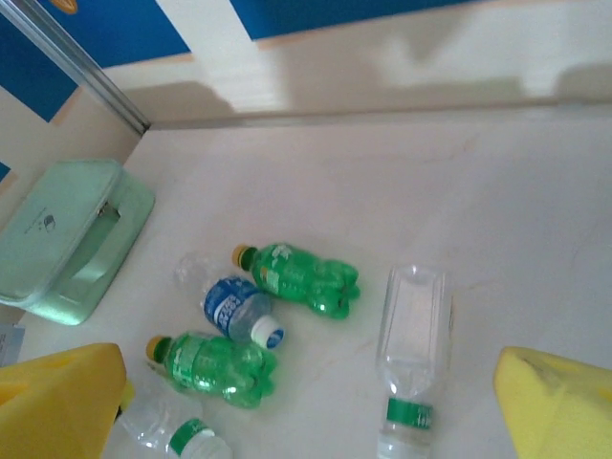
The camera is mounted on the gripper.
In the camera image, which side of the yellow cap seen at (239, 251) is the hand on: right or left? Right.
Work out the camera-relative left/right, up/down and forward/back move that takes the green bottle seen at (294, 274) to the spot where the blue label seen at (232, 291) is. 6.7 cm to the left / 2.0 cm down / 1.8 cm forward.
